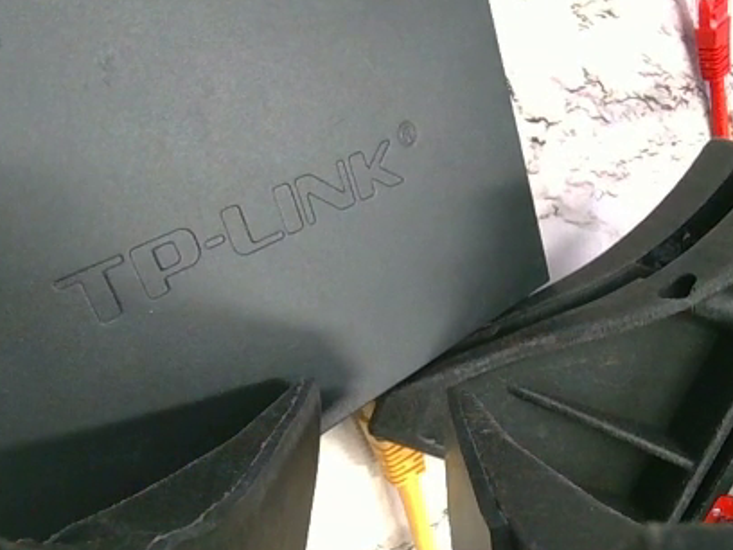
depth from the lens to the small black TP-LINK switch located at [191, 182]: 132mm
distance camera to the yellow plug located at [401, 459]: 188mm
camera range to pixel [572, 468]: 178mm
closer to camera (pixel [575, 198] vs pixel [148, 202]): pixel [148, 202]
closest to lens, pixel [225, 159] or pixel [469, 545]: pixel [469, 545]
